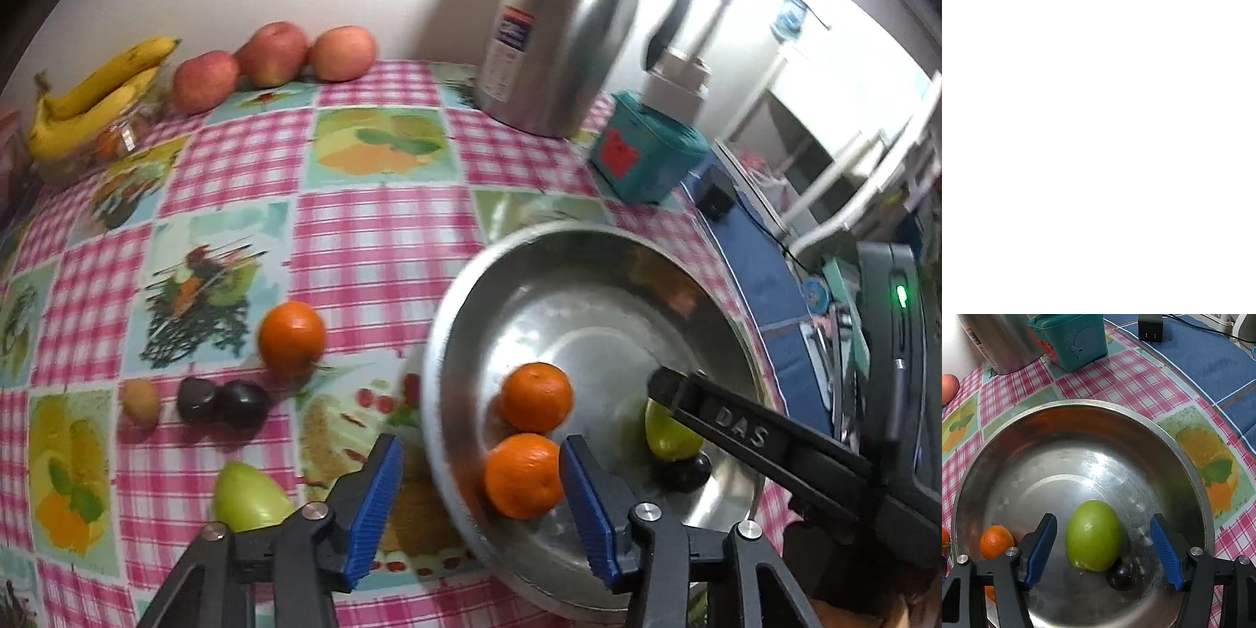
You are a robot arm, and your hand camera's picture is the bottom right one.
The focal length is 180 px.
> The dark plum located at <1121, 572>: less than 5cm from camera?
no
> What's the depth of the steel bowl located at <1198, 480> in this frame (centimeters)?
I'd say 10.8cm.
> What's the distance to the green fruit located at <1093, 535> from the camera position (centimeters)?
Close to 10.7cm.
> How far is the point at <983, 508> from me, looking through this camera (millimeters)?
159mm.
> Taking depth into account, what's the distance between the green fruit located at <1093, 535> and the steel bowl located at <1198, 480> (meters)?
Approximately 0.079m.
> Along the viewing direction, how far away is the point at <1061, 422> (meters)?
Depth: 0.159m.
